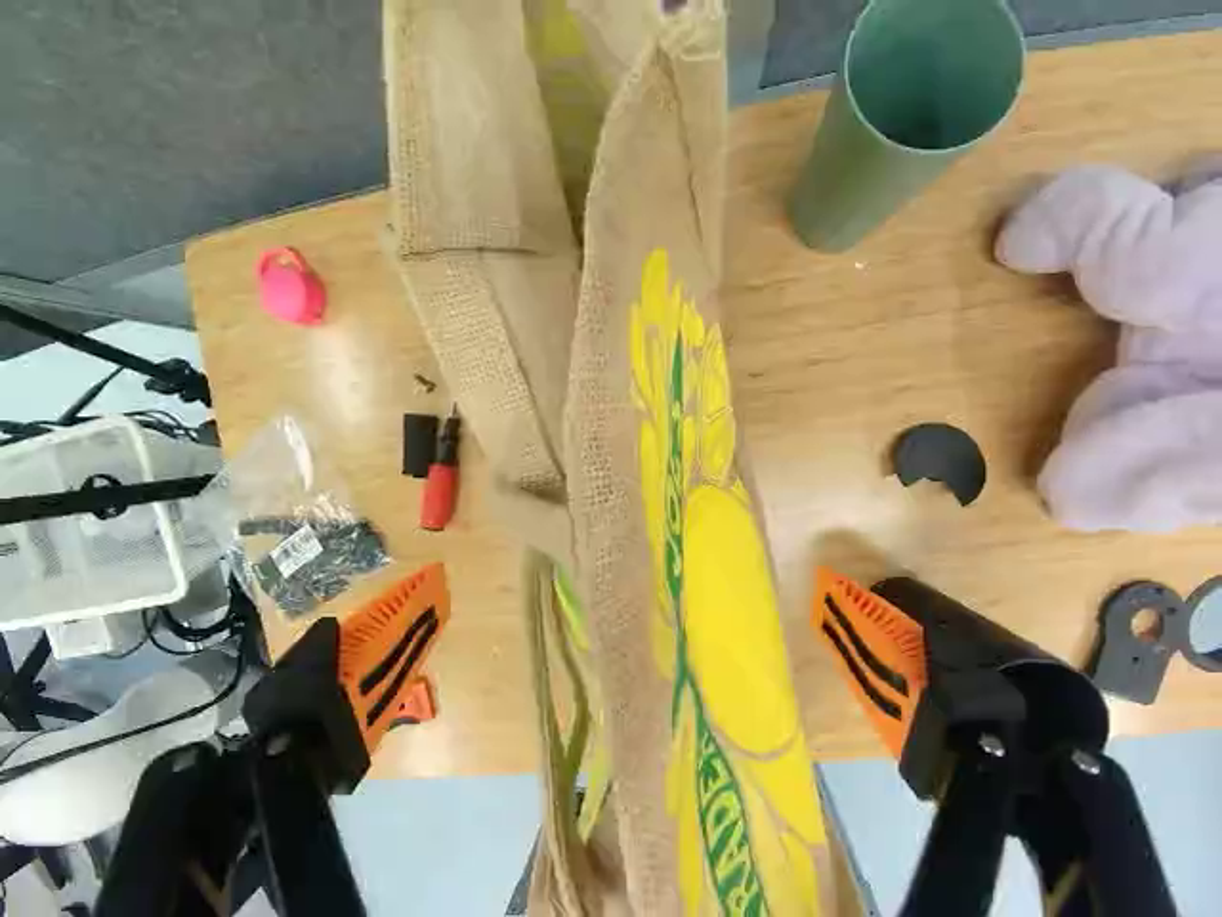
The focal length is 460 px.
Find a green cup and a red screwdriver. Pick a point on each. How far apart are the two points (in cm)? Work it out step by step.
Green cup: at (934, 86), depth ≈ 26.0 cm
Red screwdriver: at (440, 476), depth ≈ 43.4 cm
Offset across the image ≈ 42.4 cm
Depth offset = 43.4 − 26.0 = 17.4 cm
Total distance = √(offset across the image² + depth offset²) = √(42.4² + 17.4²) = 45.8 cm
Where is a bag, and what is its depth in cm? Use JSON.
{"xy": [716, 629], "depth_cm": 25.2}
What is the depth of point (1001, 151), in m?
0.36
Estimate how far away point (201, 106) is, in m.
0.34
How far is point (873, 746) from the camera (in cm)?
43.5
